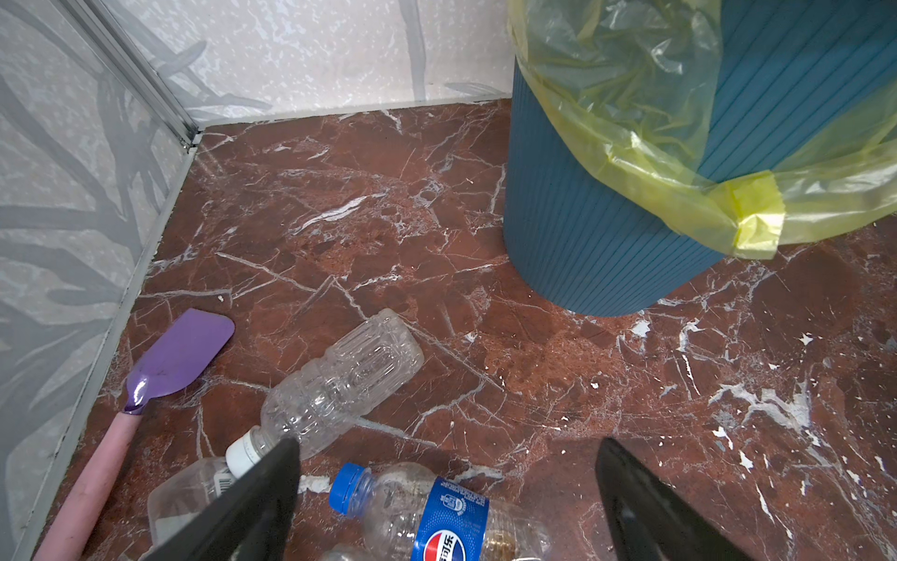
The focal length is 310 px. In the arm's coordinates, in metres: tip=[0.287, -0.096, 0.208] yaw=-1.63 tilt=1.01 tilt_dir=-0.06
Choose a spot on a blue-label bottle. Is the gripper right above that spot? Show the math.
Blue-label bottle: at (452, 520)
Where the gripper would land: (449, 471)
Error right in the picture ≈ 0.002 m
Error up in the picture ≈ -0.027 m
Picture right, in the arm's axes = (cos(yaw), sin(yaw)) = (cos(-1.63), sin(-1.63)) = (-0.059, -0.998)
Picture up, in the arm's axes = (-sin(yaw), cos(yaw)) = (0.998, -0.059)
Move = error right · picture right + error up · picture up = 0.002 · (-0.059, -0.998) + (-0.027) · (0.998, -0.059) = (-0.027, 0.000) m
Target = tip + move = (0.287, -0.096) + (-0.027, 0.000) = (0.260, -0.096) m
Length of the move = √((-0.027)² + 0.000²) = 0.027 m
Lined up (within 0.02 m)? 0.027 ≥ 0.02, so no
